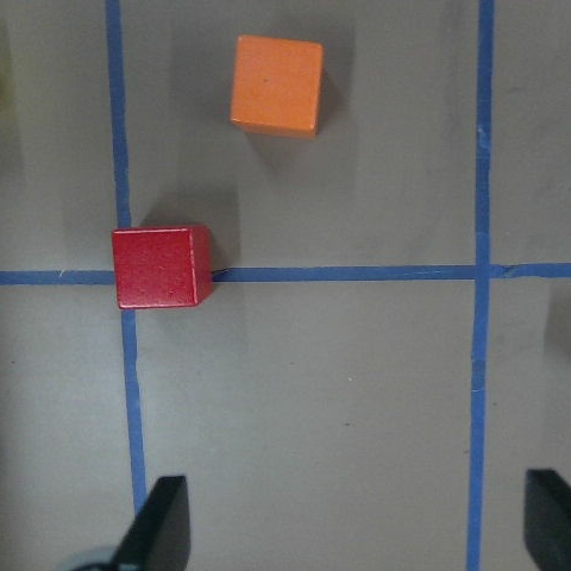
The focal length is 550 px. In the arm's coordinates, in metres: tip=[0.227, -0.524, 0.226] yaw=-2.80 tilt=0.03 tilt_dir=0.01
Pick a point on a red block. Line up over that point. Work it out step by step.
Red block: at (162, 264)
Going straight down, the gripper lands at: (339, 340)
Error right in the picture: about -0.106 m
Error up in the picture: about 0.059 m
Picture right, in the arm's axes = (cos(yaw), sin(yaw)) = (cos(-2.80), sin(-2.80)) = (-0.942, -0.335)
Picture up, in the arm's axes = (-sin(yaw), cos(yaw)) = (0.335, -0.942)
Move = error right * picture right + error up * picture up = -0.106 * (-0.942, -0.335) + 0.059 * (0.335, -0.942) = (0.120, -0.020) m
New position = tip + move = (0.227, -0.524) + (0.120, -0.020) = (0.347, -0.544) m
Distance to move = sqrt(0.120^2 + (-0.020)^2) = 0.122 m
Lined up before the move (within 0.02 m)? 0.122 >= 0.02, so no
